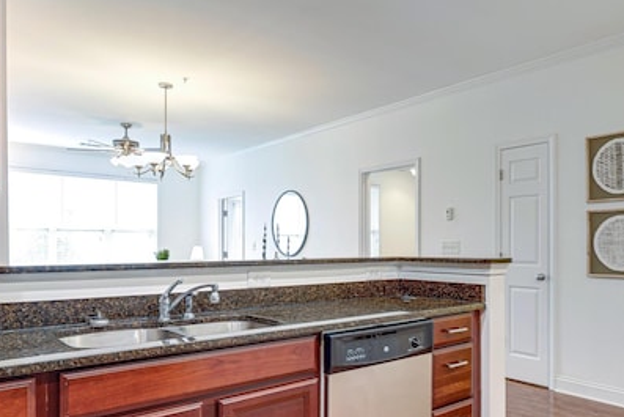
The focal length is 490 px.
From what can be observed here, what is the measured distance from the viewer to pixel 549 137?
3799mm

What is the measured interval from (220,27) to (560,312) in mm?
3284

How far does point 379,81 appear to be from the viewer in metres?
4.63

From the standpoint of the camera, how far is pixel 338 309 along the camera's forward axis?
2318mm

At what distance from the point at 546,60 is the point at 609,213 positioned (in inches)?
52.5

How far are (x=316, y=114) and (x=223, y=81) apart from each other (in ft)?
4.52

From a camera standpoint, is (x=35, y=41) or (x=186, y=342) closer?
(x=186, y=342)

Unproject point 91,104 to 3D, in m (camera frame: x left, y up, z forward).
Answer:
(2.27, 1.07, 5.74)

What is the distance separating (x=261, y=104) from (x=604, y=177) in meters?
3.50

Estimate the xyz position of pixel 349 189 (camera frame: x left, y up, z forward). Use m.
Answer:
(-0.48, 0.22, 6.00)

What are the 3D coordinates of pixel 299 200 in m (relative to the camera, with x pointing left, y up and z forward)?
(0.14, 0.09, 6.88)

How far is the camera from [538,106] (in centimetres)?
393

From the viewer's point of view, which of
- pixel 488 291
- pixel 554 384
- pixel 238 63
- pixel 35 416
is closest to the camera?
pixel 35 416

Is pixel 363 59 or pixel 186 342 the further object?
pixel 363 59

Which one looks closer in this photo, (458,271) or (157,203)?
(458,271)

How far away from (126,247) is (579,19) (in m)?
7.15

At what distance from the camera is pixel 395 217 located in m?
6.93

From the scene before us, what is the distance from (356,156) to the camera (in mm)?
5946

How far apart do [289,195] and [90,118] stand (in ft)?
8.31

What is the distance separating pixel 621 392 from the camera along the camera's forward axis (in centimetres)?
318

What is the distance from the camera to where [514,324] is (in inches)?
155

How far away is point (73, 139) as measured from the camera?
751cm

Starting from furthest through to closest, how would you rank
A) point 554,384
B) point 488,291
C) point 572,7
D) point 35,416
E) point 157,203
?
1. point 157,203
2. point 554,384
3. point 572,7
4. point 488,291
5. point 35,416
